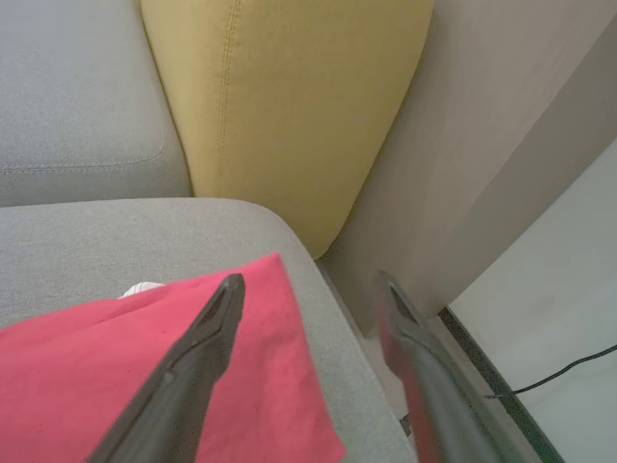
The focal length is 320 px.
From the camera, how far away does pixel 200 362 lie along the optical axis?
0.071m

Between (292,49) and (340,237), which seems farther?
(340,237)

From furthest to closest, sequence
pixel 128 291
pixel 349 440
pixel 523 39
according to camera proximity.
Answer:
pixel 523 39
pixel 128 291
pixel 349 440

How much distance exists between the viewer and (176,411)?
59mm

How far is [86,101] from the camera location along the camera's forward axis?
50.5 cm

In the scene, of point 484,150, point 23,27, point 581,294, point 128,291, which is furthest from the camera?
point 23,27

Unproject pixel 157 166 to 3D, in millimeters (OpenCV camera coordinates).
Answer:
(-231, -99, 487)

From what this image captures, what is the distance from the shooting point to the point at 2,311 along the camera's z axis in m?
0.222

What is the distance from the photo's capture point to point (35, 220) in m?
0.307

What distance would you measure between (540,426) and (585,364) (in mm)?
177

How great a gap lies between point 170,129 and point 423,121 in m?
0.411

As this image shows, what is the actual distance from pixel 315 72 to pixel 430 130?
18.9 centimetres

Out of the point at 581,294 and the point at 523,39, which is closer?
the point at 523,39

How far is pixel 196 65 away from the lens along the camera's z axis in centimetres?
44.8

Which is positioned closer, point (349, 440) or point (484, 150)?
point (349, 440)

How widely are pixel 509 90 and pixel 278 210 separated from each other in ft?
1.151

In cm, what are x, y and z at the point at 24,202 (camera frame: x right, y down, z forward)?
(-36.8, -3.9, 39.7)

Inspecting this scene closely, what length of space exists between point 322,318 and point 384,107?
32.0 cm

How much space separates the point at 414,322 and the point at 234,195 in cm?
43.9

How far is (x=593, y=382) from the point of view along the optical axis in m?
0.553

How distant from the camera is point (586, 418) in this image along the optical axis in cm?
55.9

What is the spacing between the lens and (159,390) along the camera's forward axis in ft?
0.203

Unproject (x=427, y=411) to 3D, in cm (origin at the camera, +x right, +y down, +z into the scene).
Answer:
(2.5, 3.7, 6.2)
